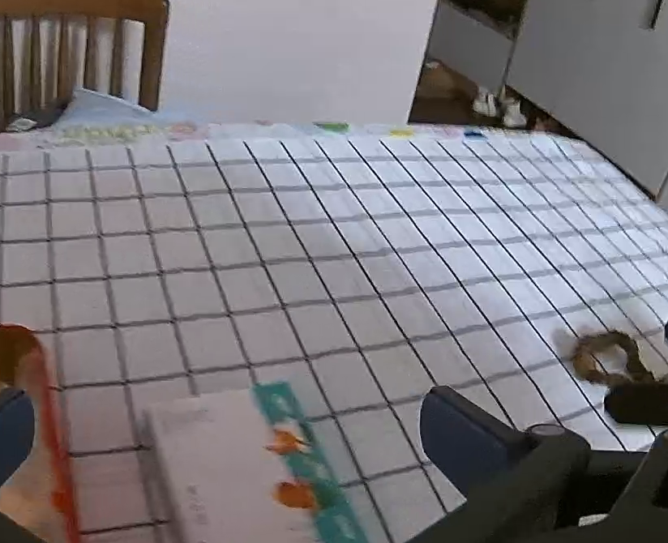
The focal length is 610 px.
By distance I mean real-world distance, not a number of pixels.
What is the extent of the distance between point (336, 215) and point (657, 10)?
6.977 ft

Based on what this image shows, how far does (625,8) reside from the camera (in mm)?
2073

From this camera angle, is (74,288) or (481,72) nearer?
(74,288)

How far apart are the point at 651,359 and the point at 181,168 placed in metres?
0.443

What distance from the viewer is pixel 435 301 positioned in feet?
1.512

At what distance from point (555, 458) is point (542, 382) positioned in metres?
0.344

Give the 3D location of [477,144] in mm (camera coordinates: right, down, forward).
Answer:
(174, -148, 703)

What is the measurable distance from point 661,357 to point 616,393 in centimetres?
33.2

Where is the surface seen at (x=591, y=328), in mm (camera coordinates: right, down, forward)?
(217, 48, 476)

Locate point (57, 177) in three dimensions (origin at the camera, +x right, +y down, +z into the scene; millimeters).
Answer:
(-232, -80, 471)

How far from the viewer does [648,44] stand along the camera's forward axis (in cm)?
202.6

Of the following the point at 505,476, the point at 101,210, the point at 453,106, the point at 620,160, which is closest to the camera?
the point at 505,476

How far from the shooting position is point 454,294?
47.1 centimetres

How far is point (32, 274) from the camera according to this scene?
15.10 inches

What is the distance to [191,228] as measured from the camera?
1.518 feet

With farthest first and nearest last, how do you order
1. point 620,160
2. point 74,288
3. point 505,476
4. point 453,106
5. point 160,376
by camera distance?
1. point 453,106
2. point 620,160
3. point 74,288
4. point 160,376
5. point 505,476

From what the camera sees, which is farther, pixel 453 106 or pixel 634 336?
pixel 453 106

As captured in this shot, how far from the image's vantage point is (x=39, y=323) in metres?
0.352

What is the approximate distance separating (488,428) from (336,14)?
1340 mm

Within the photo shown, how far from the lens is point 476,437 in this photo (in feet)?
0.378

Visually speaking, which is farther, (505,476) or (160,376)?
(160,376)

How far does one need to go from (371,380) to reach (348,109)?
120.6cm

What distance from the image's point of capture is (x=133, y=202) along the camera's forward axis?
1.544ft
